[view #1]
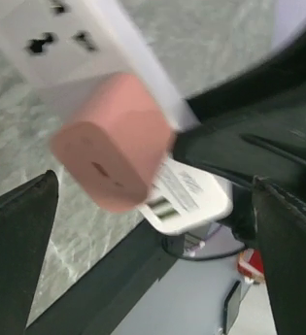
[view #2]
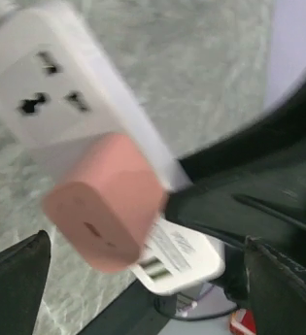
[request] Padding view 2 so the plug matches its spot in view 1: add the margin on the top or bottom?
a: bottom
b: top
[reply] a
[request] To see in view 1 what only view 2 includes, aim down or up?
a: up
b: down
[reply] a
